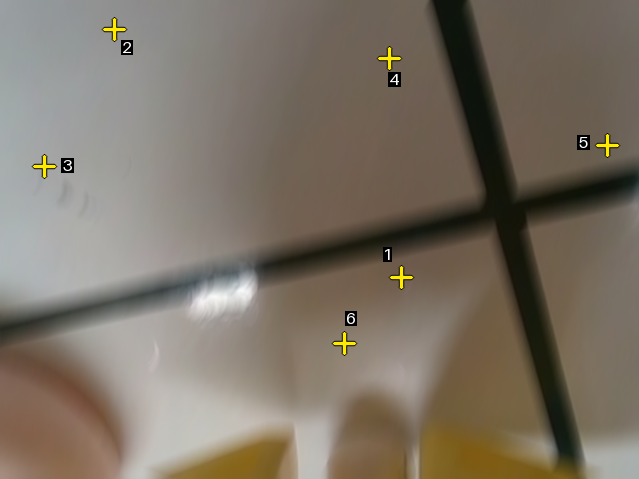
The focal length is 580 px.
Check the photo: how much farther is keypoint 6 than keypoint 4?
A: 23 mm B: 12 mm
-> A
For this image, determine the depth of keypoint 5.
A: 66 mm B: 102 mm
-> A
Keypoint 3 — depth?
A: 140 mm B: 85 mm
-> B
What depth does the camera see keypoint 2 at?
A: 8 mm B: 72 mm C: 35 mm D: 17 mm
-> B
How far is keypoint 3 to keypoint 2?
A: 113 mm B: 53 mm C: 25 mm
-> C
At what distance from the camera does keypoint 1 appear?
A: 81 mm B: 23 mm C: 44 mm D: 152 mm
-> A
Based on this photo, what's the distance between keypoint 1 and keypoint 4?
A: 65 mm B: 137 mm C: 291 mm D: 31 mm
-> D
